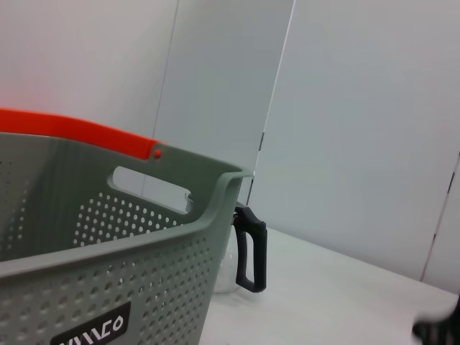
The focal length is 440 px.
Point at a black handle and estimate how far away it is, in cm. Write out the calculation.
Location: (246, 222)
Opposite edges: (249, 208), (253, 292)
Apparent span = √((253 - 249)² + (292 - 208)²) = 84 px
True span ≈ 10.8 cm
Distance = focal length × true span / apparent span = 440 × 10.8 / 84 = 56.6 cm
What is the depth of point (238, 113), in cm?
86.3
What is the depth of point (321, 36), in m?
0.908
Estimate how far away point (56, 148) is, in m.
0.482
